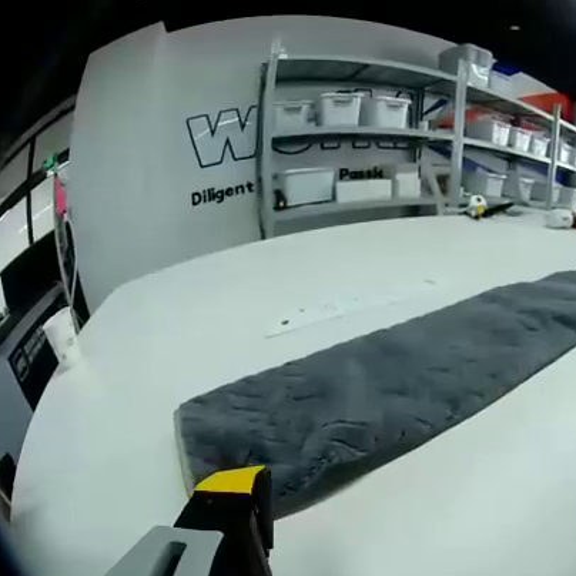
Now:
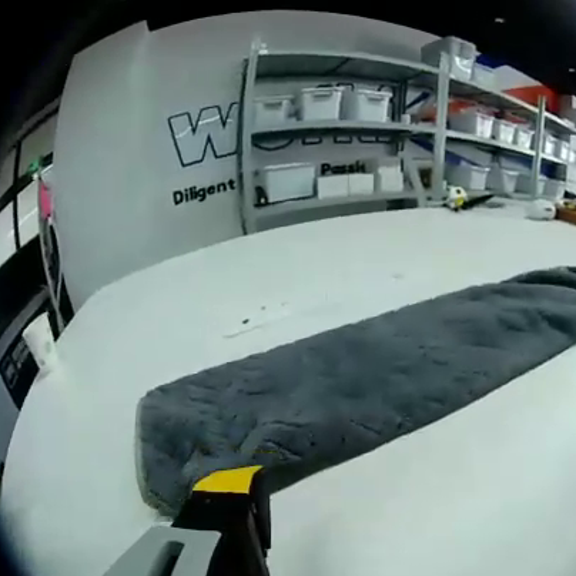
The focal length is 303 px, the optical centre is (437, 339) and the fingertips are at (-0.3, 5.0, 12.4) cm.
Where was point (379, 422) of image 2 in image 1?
[432, 416]
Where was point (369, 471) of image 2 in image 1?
[413, 468]
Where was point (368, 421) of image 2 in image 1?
[419, 417]
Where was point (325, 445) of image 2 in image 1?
[386, 440]
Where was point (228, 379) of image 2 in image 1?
[271, 387]
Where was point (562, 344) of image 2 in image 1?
[575, 343]
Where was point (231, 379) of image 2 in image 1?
[274, 387]
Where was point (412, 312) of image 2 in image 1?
[445, 316]
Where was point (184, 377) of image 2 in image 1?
[221, 387]
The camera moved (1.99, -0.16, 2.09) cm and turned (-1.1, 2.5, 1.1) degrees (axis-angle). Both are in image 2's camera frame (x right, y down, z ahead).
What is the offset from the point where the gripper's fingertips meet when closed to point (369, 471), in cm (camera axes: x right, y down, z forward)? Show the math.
In image 1: (413, 468)
Lens distortion: too large to triangulate
Depth ≈ 16.9 cm
Right of the camera ≈ -4.1 cm
Down from the camera ≈ 8.1 cm
Offset = (right, down, depth) - fingertips = (-4.1, 8.1, 16.9) - (-0.3, 5.0, 12.4) = (-3.8, 3.1, 4.5) cm
If I closed now, would that point be between the fingertips? no
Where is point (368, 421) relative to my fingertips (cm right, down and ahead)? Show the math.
In image 1: (419, 417)
Lens distortion: too large to triangulate
Depth ≈ 18.8 cm
Right of the camera ≈ -4.5 cm
Down from the camera ≈ 5.3 cm
Offset = (right, down, depth) - fingertips = (-4.5, 5.3, 18.8) - (-0.3, 5.0, 12.4) = (-4.2, 0.3, 6.4) cm
If I closed now, would that point be between the fingertips? no
